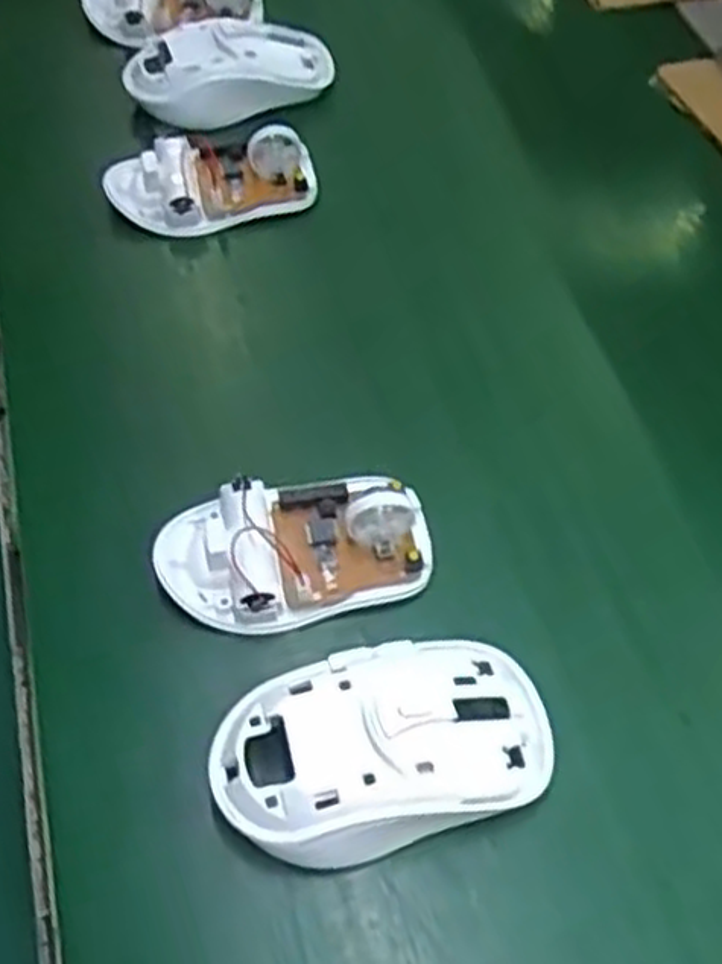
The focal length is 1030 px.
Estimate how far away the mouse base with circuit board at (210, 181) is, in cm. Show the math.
Edges: (105, 195), (314, 171)
Physical size ≈ 10.0 cm
Size in the image = √((314 − 105)² + (195 − 171)²) = 210 px
Distance from the camera = focal length × physical size ÷ size in the image = 1030 × 10.0 ÷ 210 = 49.0 cm
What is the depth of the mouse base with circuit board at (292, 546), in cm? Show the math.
Edges: (151, 554), (432, 554)
Physical size ≈ 10.0 cm
Size in the image = 432 − 151 = 281 px
Distance from the camera = focal length × physical size ÷ size in the image = 1030 × 10.0 ÷ 281 = 36.7 cm
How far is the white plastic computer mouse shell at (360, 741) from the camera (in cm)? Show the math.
Edges: (217, 806), (538, 691)
Physical size ≈ 10.7 cm
Size in the image = √((538 − 217)² + (806 − 691)²) = 341 px
Distance from the camera = focal length × physical size ÷ size in the image = 1030 × 10.7 ÷ 341 = 32.3 cm
